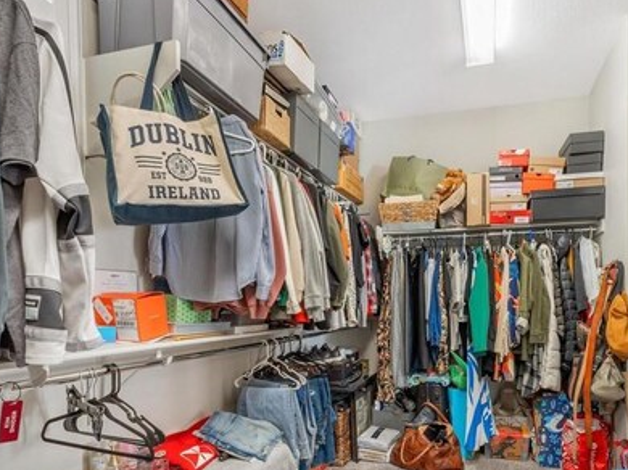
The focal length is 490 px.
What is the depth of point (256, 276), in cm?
182.4
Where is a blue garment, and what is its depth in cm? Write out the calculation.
Position in the image: (221, 239)
Edges: (195, 298), (250, 134)
Apparent span = √((250 − 195)² + (298 − 134)²) = 173 px
Real span ≈ 63.6 cm
Distance = focal length × real span / apparent span = 490 × 63.6 / 173 = 180.1 cm
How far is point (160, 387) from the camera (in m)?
1.95
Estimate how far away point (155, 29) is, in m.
1.64
